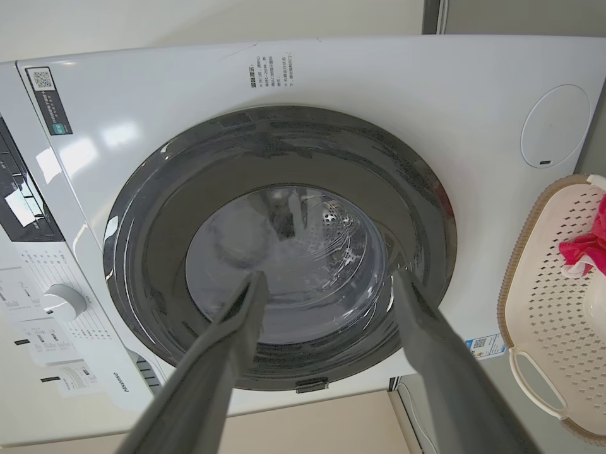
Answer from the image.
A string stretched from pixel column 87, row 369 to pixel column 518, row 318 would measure 0.810 m.
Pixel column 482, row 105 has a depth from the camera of 0.403 m.
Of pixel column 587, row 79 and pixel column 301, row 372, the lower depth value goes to pixel column 587, row 79.
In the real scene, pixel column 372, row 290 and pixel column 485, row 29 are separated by 0.623 m, point to point.
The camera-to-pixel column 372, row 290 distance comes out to 0.522 m.
